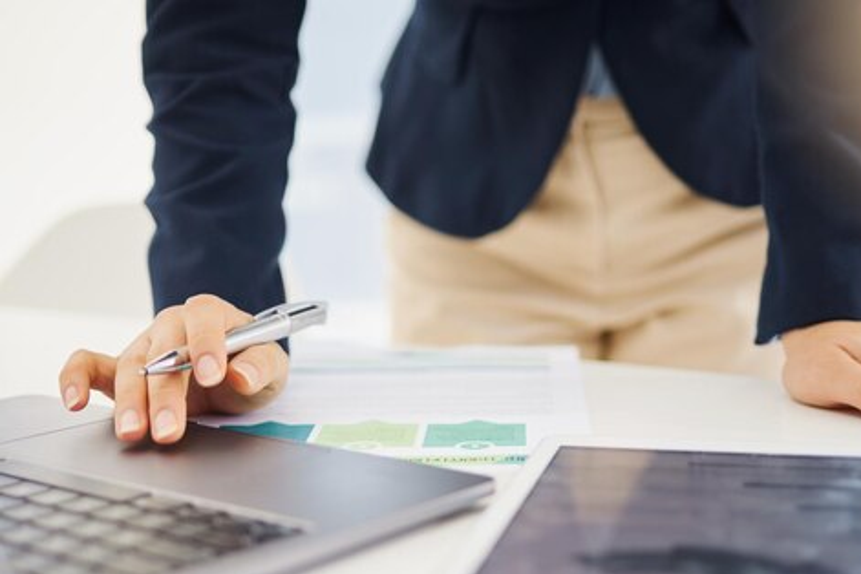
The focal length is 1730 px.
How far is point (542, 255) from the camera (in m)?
1.259
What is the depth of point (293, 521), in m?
0.689
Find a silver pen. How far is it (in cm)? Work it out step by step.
Pixel: (247, 335)
Edge pixels: (139, 372), (324, 306)
Size in the image = sqrt((324 - 139)^2 + (372 - 306)^2) = 196 px
Physical size ≈ 10.3 cm
Distance from the camera = focal length * physical size / size in the image = 1730 * 10.3 / 196 = 90.9 cm
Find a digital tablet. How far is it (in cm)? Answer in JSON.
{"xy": [726, 554], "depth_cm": 66.1}
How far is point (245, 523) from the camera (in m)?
0.686
